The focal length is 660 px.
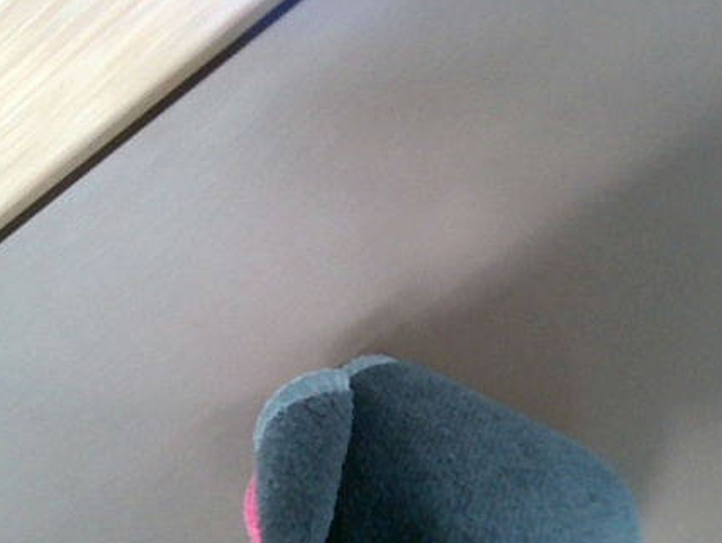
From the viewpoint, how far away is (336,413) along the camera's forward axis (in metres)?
0.134

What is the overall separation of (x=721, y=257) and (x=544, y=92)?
0.217 feet

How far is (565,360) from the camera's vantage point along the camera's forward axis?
186mm

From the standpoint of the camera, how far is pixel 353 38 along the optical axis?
6.51 inches

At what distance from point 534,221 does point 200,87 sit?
9.3 centimetres

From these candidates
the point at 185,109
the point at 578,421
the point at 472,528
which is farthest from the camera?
the point at 578,421

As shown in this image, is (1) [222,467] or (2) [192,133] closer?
(2) [192,133]

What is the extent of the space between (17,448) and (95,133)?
10.2 centimetres

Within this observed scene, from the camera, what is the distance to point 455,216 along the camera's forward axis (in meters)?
0.176

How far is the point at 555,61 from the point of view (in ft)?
0.545

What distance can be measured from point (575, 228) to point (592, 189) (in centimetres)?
1.1

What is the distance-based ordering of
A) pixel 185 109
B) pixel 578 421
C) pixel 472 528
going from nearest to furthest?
pixel 472 528 < pixel 185 109 < pixel 578 421

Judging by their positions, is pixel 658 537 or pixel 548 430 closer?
pixel 548 430

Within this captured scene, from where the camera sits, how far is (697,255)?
178 mm

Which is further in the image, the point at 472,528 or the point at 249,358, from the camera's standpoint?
the point at 249,358

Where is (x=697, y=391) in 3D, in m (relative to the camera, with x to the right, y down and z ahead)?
(0.097, 0.035, 0.188)

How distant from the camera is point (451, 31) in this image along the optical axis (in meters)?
0.165

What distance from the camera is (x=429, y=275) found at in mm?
180

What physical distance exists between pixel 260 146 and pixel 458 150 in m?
0.051

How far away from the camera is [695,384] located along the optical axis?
0.188 metres

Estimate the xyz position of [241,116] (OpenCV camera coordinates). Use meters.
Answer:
(-0.031, -0.040, 0.170)

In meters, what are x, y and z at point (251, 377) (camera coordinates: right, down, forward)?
(-0.032, 0.031, 0.188)

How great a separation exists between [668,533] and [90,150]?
20.2cm
